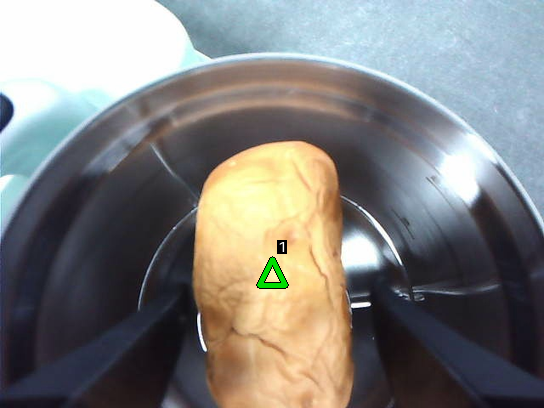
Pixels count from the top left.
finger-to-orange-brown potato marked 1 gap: 31 millimeters
